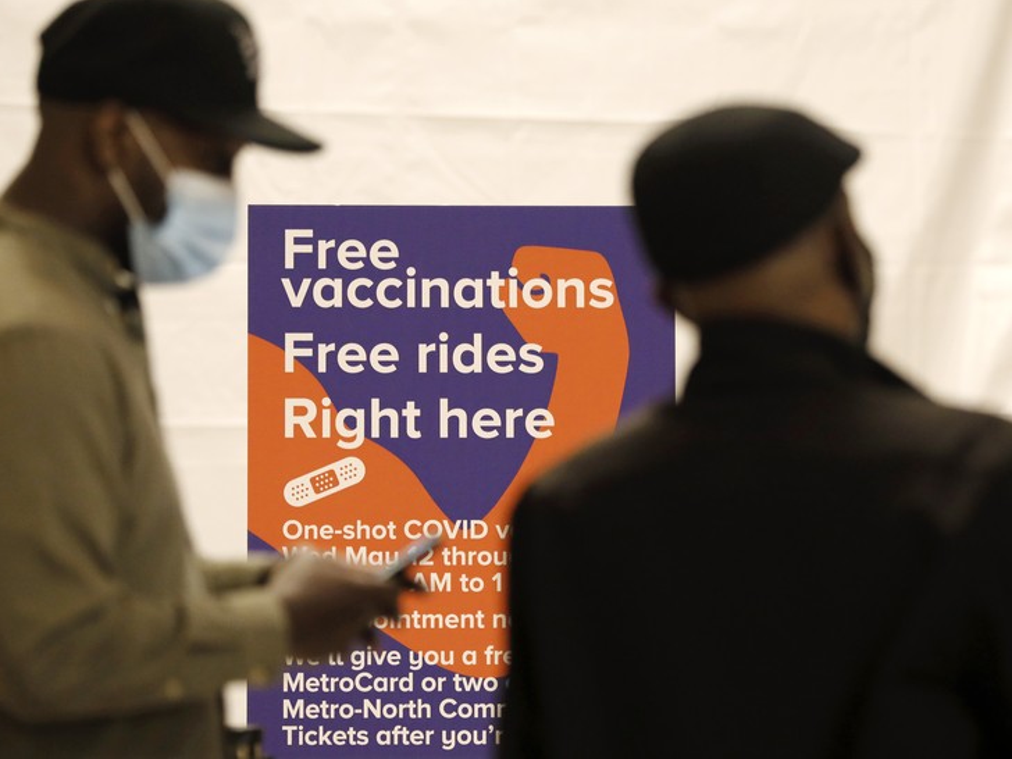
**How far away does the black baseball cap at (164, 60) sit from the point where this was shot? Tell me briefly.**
Approximately 6.8 feet.

